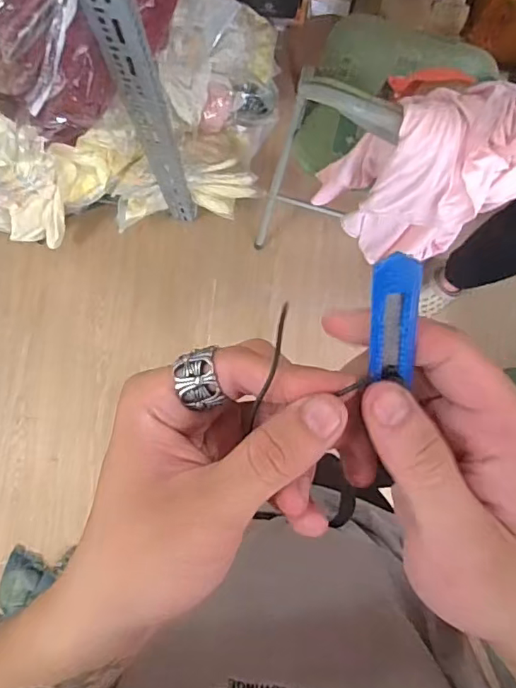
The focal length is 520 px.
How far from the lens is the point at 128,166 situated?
1259mm

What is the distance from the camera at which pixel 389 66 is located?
1.07 metres

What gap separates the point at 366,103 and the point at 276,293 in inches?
32.10

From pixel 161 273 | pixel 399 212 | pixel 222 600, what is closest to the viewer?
pixel 222 600

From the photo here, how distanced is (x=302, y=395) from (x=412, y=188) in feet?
2.20

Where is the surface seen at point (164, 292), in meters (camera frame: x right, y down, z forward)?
(-0.278, -0.156, 1.490)

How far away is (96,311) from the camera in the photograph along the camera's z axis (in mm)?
1478

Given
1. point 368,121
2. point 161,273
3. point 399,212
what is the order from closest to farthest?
point 368,121
point 399,212
point 161,273

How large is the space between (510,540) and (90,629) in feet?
0.50

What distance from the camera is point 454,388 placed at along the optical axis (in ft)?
0.62

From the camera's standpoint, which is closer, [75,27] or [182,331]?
[75,27]

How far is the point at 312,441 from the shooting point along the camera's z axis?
0.585ft

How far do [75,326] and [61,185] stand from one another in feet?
1.33

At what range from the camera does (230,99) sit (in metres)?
1.31

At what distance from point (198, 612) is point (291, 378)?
24.2cm

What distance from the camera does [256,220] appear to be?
4.858 feet

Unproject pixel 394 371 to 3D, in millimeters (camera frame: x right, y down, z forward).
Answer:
(49, 9, 191)

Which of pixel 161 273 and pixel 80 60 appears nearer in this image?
pixel 80 60

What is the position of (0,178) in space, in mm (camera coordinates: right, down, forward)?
(-622, -401, 1184)

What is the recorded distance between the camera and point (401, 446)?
0.18 m

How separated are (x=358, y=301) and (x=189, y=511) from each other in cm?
141.0

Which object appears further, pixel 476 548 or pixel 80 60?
pixel 80 60

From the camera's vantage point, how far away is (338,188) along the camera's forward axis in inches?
39.37
